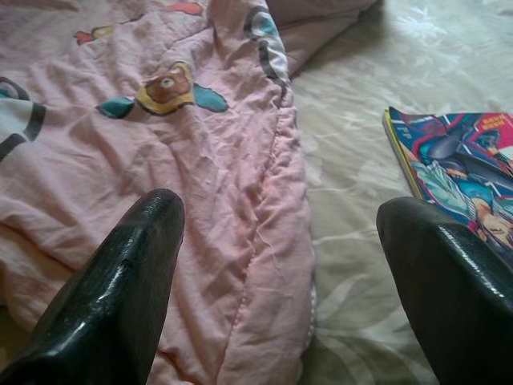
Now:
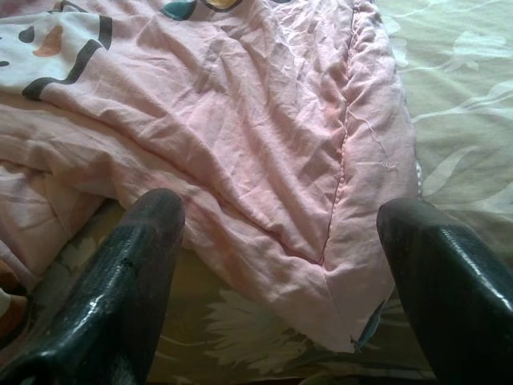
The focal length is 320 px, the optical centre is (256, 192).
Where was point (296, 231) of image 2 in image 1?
[193, 353]
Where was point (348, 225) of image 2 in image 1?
[241, 353]
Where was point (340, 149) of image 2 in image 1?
[245, 269]
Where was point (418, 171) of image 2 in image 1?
[313, 298]
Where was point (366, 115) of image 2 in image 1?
[271, 240]
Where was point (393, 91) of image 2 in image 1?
[298, 219]
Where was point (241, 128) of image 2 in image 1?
hidden
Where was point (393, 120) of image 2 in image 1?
[294, 248]
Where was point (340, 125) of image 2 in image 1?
[248, 245]
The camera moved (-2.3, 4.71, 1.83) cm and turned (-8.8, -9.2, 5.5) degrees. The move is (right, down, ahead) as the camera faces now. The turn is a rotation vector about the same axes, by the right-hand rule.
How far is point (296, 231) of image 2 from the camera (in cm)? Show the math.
Same point in image 1: (193, 353)
Lens distortion: small
With the camera's turn undone = (193, 353) rotated by (8.8, 9.2, -5.5) degrees = (260, 296)
Shift in y = 296 - 231 = 65 px
Pixels from centre = 296 - 192 = 104 px
Depth = (focal length * move down - pixels from centre * move ahead) / shift = (320 * 4.71 - 104 * 1.83) / 65 = (1507.2 - 190.32) / 65 = 1316.88 / 65 = 20.3 cm
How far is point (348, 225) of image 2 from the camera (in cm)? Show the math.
Same point in image 1: (241, 353)
Lens distortion: small
With the camera's turn undone = (241, 353) rotated by (8.8, 9.2, -5.5) degrees = (304, 295)
Shift in y = 295 - 225 = 70 px
Pixels from centre = 295 - 192 = 103 px
Depth = (focal length * move down - pixels from centre * move ahead) / shift = (320 * 4.71 - 103 * 1.83) / 70 = (1507.2 - 188.49) / 70 = 1318.71 / 70 = 18.8 cm
